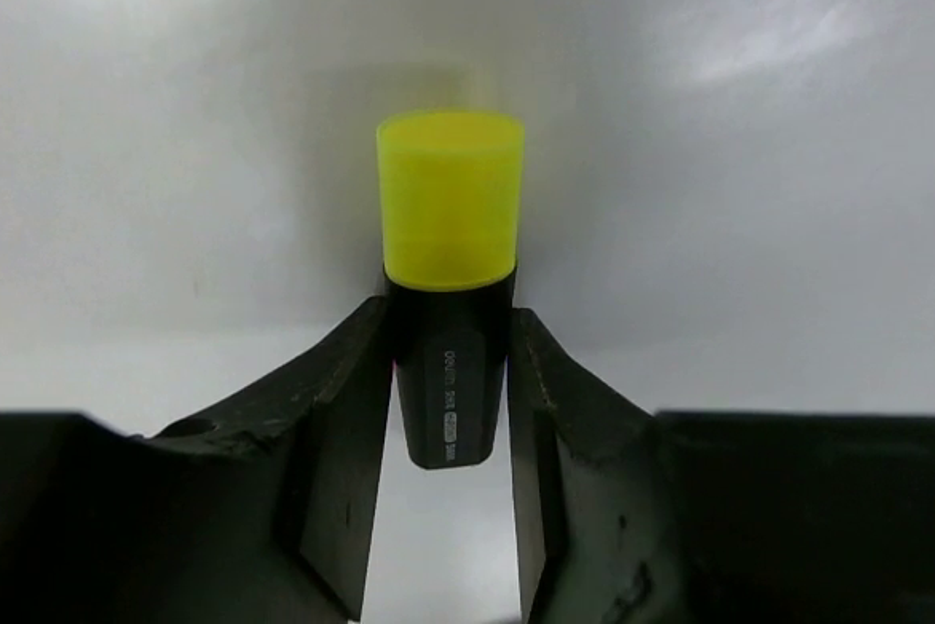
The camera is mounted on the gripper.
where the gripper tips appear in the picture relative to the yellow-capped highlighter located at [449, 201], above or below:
below
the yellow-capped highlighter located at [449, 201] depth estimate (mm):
118
